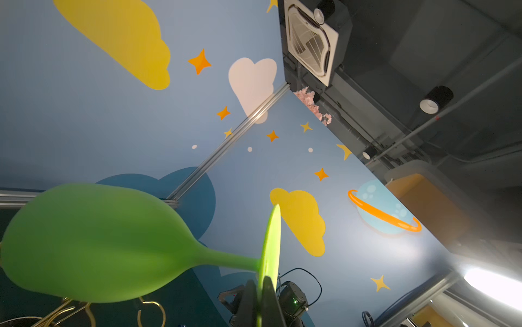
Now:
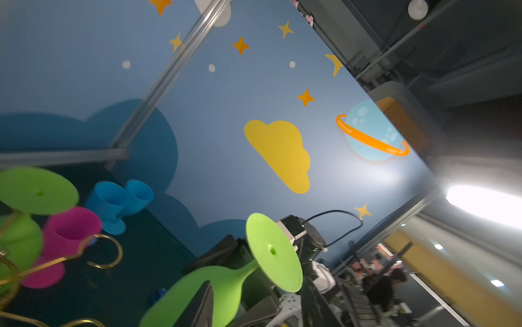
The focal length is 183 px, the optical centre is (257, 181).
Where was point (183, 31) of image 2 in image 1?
[234, 127]
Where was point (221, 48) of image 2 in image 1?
[258, 136]
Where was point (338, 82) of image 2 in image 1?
[348, 164]
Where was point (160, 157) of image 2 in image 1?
[202, 210]
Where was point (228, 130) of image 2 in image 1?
[256, 194]
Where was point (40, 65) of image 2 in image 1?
[152, 149]
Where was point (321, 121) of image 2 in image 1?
[334, 193]
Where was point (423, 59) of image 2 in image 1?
[448, 142]
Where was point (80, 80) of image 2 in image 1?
[167, 156]
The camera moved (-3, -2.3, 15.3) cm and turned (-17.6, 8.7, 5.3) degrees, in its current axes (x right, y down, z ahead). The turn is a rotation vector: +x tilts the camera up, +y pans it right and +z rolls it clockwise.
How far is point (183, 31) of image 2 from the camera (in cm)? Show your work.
In image 1: (234, 127)
Lens distortion: small, but non-square pixels can throw off triangulation
Depth ≈ 62.9 cm
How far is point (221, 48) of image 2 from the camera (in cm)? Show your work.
In image 1: (258, 136)
Lens distortion: small, but non-square pixels can throw off triangulation
Depth ≈ 69.0 cm
